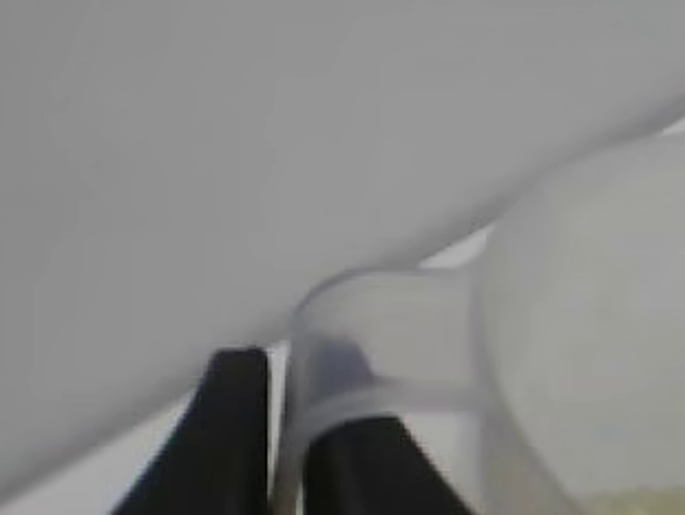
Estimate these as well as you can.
What's the distance from my viewpoint to pixel column 18, row 396? Use metres.
Around 0.377 m.
between pixel column 49, row 230 and pixel column 423, row 474 which is further from camera
Pixel column 49, row 230.
In this image, which is closer: pixel column 1, row 9 or pixel column 62, row 279?
Pixel column 1, row 9.
What's the range from the camera to pixel column 195, row 76? Use metres.
Around 0.366 m.
What is the depth value of pixel column 504, row 20? Use metres.
Around 0.431 m.
